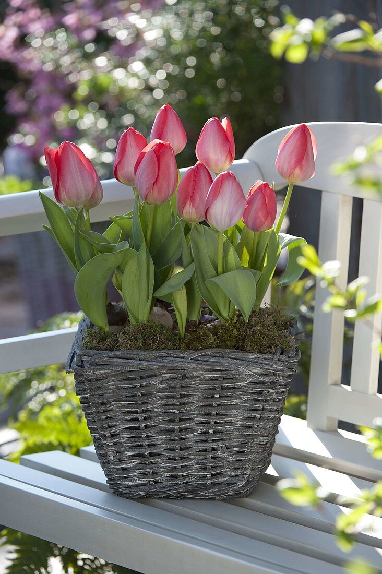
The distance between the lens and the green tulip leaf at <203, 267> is 1.061 m.
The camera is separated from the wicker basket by 1.081 m.
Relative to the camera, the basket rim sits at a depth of 1.056 m.
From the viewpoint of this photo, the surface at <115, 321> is 1.133 m away.
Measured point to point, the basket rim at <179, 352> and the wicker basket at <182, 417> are 0.074 m apart.
